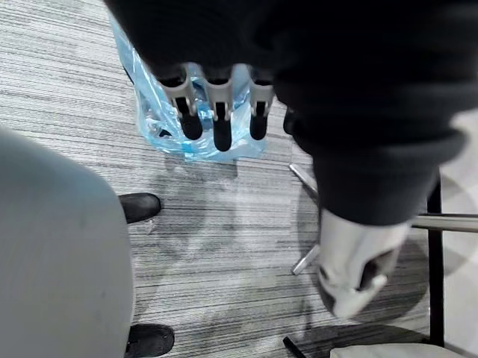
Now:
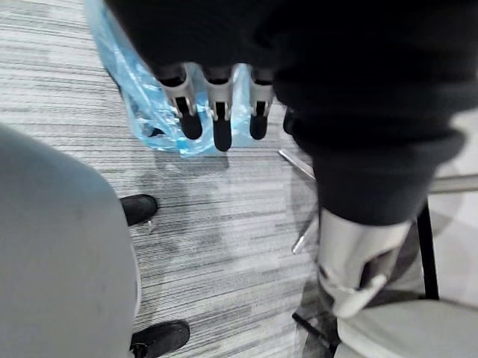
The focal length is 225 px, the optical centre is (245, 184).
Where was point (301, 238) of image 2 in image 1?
[303, 258]
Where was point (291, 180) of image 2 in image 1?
[299, 197]
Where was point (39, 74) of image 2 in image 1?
[65, 66]
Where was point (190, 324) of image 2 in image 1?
[177, 332]
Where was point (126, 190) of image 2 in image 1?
[132, 187]
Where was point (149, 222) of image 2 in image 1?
[150, 222]
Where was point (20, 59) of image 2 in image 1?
[49, 50]
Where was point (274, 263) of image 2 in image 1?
[272, 281]
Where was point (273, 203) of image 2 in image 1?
[278, 219]
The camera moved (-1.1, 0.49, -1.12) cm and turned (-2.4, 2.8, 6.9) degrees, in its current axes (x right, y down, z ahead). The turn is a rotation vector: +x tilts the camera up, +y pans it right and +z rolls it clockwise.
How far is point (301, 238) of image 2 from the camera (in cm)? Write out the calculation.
Same point in image 1: (303, 258)
Lens distortion: small
Without the rotation = (303, 258) rotated by (2.4, -2.8, -6.9) degrees = (298, 240)
Shift in x = 298 - 301 = -3 px, too small to triangulate
Depth ~ 68.7 cm
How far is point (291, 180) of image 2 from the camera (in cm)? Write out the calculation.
Same point in image 1: (299, 197)
Lens distortion: small
Without the rotation = (299, 197) rotated by (2.4, -2.8, -6.9) degrees = (288, 182)
Shift in x = 288 - 291 = -3 px, too small to triangulate
Depth ~ 70.1 cm
